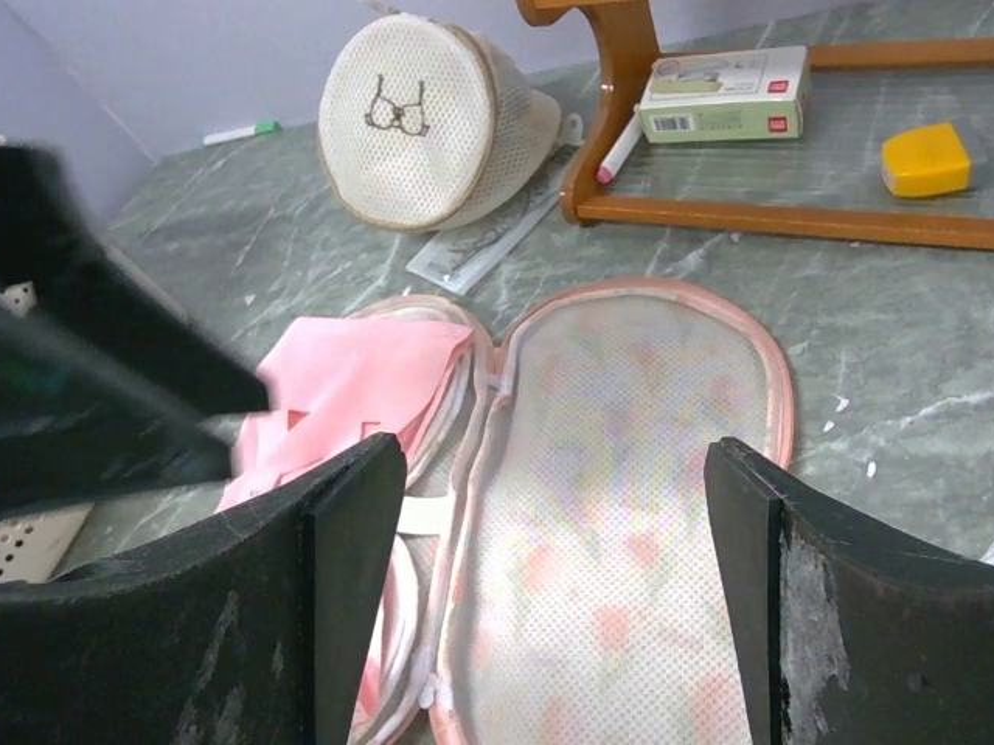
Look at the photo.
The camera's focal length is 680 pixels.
### Please estimate the fingertips' distance from the laundry bag at <437, 120>. (Unit: centimeters) Answer in JSON.
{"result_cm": 40.7}

### Along the approach direction, how far must the gripper still advance to reach the rack at <623, 45>? (Unit: centimeters) Answer in JSON.
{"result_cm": 43.0}

### Relative to the hand, does the rack at <623, 45> fall on the left or right? Answer in JSON.
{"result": "right"}

